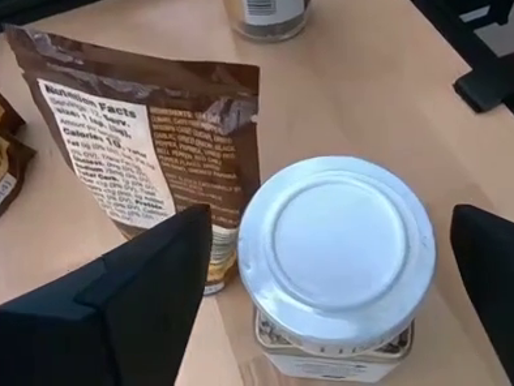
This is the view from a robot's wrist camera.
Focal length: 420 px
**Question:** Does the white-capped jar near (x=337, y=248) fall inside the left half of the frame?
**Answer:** No.

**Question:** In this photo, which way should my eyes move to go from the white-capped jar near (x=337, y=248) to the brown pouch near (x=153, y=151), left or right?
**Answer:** Left.

